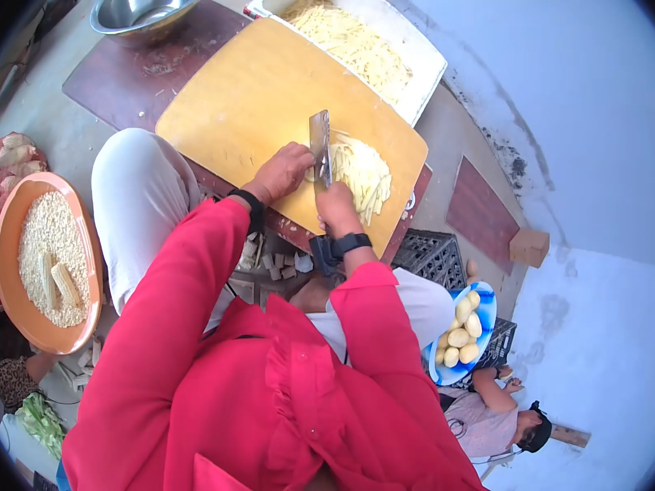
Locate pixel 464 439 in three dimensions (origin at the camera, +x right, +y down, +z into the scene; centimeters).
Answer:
(55.1, 79.4, 67.9)

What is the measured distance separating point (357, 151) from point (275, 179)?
0.219 meters

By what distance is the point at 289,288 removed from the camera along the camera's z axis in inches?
32.07

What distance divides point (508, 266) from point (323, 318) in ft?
5.227

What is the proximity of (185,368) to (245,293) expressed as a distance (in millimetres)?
593

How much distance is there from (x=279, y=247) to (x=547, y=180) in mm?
1675

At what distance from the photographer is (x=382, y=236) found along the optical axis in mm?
619

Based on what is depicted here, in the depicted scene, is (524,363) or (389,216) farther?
(524,363)

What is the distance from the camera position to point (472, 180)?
3.765 ft

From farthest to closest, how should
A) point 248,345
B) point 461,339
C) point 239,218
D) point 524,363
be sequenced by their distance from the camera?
1. point 524,363
2. point 461,339
3. point 239,218
4. point 248,345

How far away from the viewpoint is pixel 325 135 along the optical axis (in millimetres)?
429

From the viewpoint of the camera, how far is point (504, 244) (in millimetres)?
1416

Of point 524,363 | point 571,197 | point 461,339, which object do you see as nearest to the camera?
point 461,339

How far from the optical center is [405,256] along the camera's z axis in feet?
2.688

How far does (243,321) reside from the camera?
0.361 metres

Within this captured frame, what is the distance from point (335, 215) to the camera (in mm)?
399

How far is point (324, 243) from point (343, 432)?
11.25 inches

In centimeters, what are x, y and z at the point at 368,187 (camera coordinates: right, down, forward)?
(9.3, -13.3, 55.9)

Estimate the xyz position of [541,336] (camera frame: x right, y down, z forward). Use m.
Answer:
(1.790, 0.760, 1.431)

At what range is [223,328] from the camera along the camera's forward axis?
33.5 centimetres

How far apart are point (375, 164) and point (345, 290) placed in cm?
33.2

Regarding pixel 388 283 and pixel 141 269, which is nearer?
pixel 141 269

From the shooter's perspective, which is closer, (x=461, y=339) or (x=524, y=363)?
(x=461, y=339)
